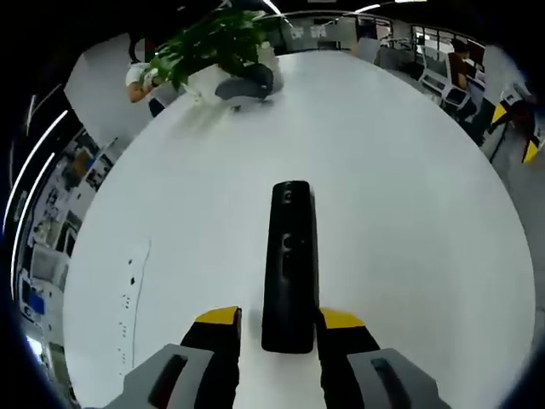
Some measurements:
The range from the camera to the white table at [426, 213] is 138 millimetres.
The point at [226, 111] lies at roughly 363 millimetres from the camera.
In this photo, of the black remote control at [289, 264] and the point at [220, 208], the one closer to the camera is the black remote control at [289, 264].
From the white table at [426, 213] to the black remote control at [289, 264] it is 145 millimetres.
The point at [410, 158] has a depth from the camera of 178 millimetres.
